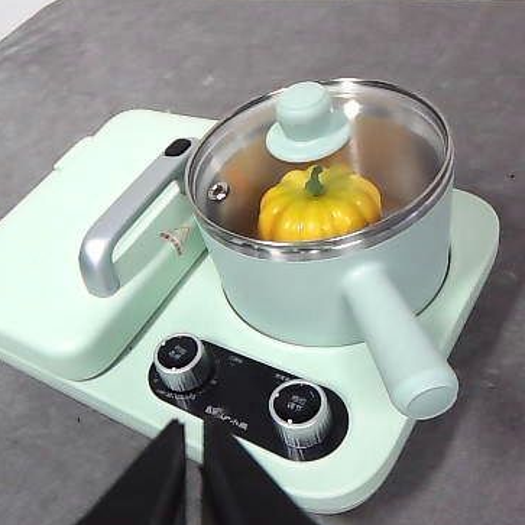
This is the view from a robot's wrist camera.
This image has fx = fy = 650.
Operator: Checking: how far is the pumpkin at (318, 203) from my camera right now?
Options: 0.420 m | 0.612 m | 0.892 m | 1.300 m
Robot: 0.420 m
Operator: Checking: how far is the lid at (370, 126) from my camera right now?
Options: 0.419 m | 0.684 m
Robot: 0.419 m
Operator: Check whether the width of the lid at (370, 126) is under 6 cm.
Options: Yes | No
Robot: No
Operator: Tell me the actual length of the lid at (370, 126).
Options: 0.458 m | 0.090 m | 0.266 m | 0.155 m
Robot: 0.155 m
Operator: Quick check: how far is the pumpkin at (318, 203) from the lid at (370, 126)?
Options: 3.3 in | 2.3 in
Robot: 2.3 in
